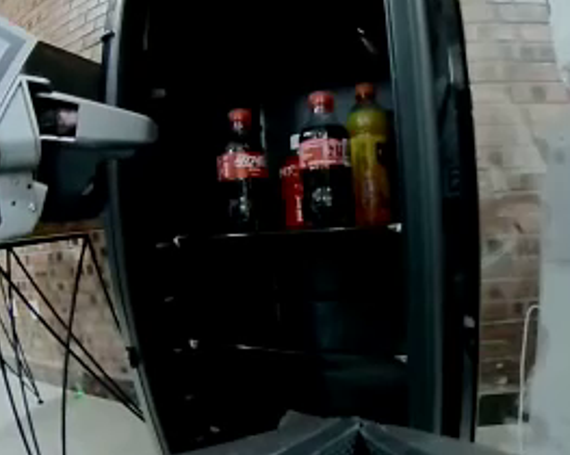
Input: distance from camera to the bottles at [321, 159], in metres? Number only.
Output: 0.362
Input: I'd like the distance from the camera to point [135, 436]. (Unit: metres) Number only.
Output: 1.139
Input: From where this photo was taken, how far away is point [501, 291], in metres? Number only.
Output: 0.798
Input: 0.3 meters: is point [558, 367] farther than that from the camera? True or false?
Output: True
